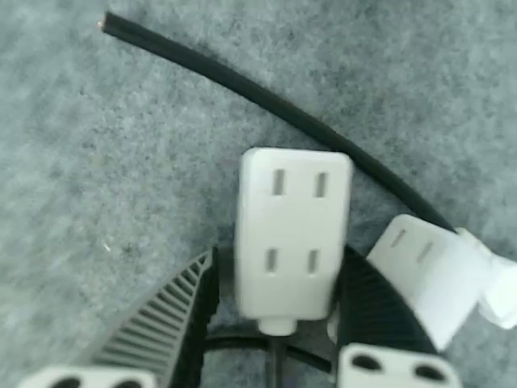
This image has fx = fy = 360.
> If you number the objects in this photo along a horizontal line so that the plug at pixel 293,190 gets a smaller number than the white socket block at pixel 439,272, do you start counting from the left or right?
left
> If the plug were mistakenly moved to exactly where the white socket block at pixel 439,272 is, would it shift to the left or right?
right
